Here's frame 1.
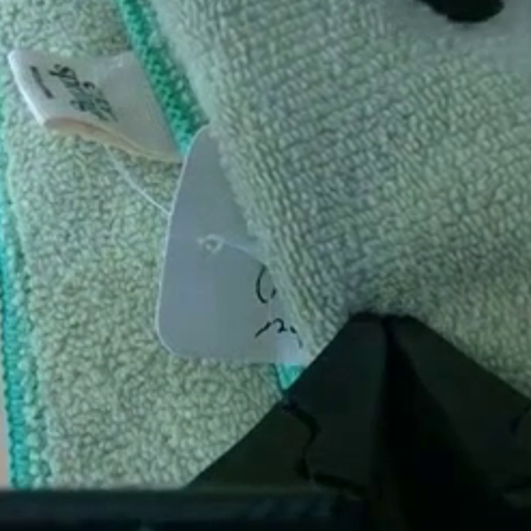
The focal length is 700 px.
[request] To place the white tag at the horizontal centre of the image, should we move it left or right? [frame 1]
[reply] right
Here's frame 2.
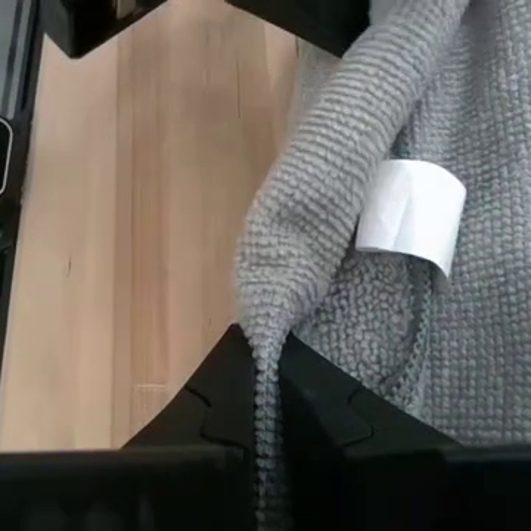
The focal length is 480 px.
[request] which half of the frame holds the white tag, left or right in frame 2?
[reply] right
